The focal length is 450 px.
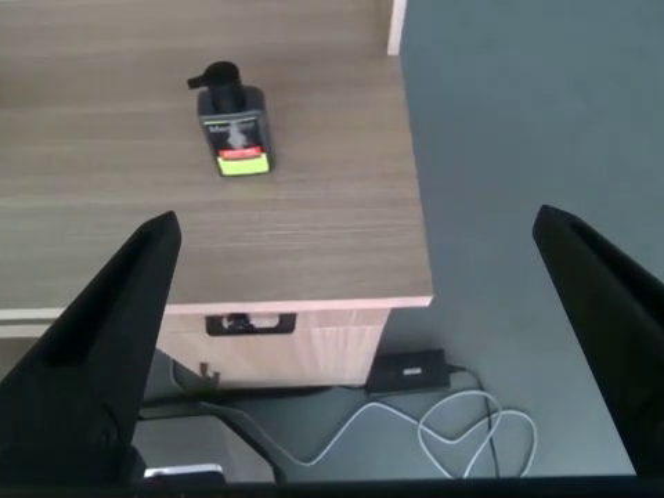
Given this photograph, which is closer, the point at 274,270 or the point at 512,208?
the point at 274,270

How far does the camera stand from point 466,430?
104.4cm

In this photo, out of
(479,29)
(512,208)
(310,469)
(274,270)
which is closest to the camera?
(274,270)

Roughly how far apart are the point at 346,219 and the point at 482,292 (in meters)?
0.824

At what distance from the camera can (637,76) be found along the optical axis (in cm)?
146.9

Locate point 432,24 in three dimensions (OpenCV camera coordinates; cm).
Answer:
(35.4, -79.1, 159.4)

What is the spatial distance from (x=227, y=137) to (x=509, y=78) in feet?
4.347

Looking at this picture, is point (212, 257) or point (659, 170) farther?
point (659, 170)

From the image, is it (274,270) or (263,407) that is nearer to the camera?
(274,270)

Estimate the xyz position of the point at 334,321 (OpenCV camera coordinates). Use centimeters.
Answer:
(0.3, 8.7, 54.3)

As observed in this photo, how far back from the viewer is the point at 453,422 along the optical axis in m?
1.053

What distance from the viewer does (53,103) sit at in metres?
0.520

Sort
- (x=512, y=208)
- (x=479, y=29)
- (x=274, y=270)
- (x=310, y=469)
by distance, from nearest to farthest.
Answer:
(x=274, y=270), (x=310, y=469), (x=512, y=208), (x=479, y=29)

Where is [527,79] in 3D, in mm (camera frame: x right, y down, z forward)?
(634, -548, 1473)

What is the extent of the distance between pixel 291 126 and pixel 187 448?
0.618 m

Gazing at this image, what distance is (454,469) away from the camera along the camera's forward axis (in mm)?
1014

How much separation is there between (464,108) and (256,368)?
1.070 metres

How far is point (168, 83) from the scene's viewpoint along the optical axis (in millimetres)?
530

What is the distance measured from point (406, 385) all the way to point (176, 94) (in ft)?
2.657

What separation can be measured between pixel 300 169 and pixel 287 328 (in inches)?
6.96

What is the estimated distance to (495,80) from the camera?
4.830ft

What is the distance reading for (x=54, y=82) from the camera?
0.536 m

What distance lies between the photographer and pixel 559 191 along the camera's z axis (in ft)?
4.228
